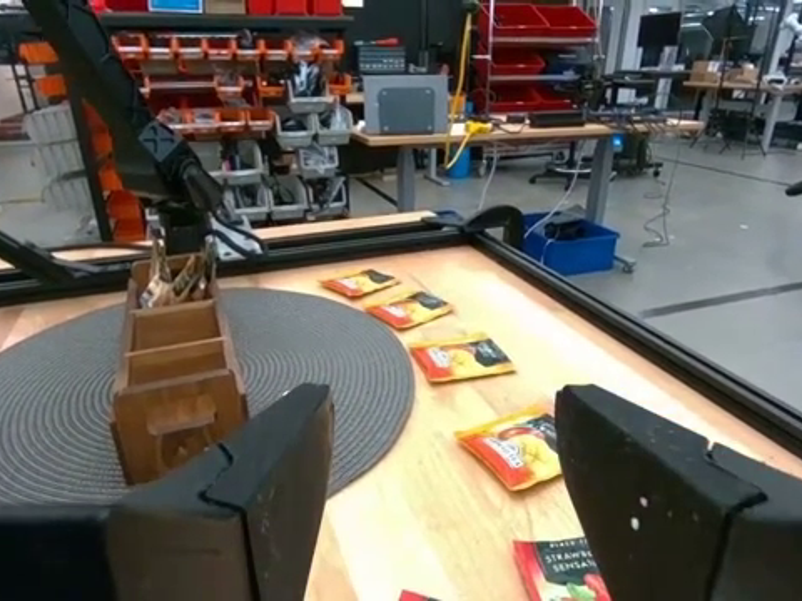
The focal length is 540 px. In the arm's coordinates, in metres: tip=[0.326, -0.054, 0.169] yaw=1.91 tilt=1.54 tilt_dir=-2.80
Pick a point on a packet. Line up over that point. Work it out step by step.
Packet: at (510, 443)
Spot straight below the gripper: below the picture
Gap right in the picture ≈ 0.064 m
Gap up in the picture ≈ 0.204 m
Picture right, in the arm's axes = (cos(yaw), sin(yaw)) = (cos(1.91), sin(1.91)) = (-0.333, 0.943)
Picture up, in the arm's axes = (-sin(yaw), cos(yaw)) = (-0.943, -0.333)
Move = gap right × picture right + gap up × picture up = 0.064 × (-0.333, 0.943) + 0.204 × (-0.943, -0.333) = (-0.214, -0.008) m
New position = tip + move = (0.326, -0.054) + (-0.214, -0.008) = (0.112, -0.062) m
Distance to move = √((-0.214)² + (-0.008)²) = 0.214 m
Lined up before the move (within 0.02 m)? 0.214 ≥ 0.02, so no
